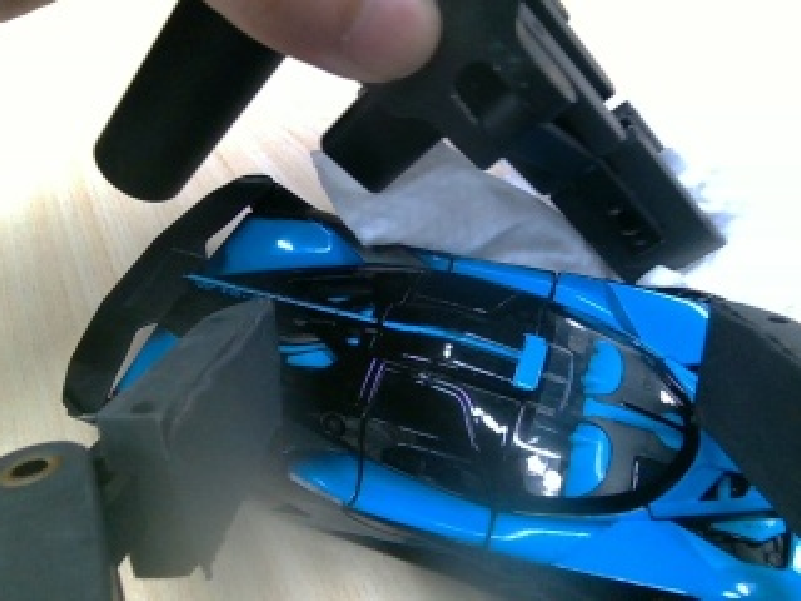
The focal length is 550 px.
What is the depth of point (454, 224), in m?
0.12
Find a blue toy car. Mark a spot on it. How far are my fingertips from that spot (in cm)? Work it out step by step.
Where the fingertips would meet: pixel (482, 331), depth ≈ 11.2 cm
Blue toy car: pixel (489, 431), depth ≈ 10.0 cm
Forward = object depth - fingertip depth = 10.0 - 11.2 = -1.2 cm
Right of the fingertips ≈ 0.0 cm
Down from the fingertips ≈ 1.8 cm
Total distance = sqrt(forward^2 + right^2 + down^2) = sqrt((-1.2)^2 + 0.0^2 + 1.8^2) = 2.2 cm
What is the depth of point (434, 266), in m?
0.12
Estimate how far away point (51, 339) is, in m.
0.15
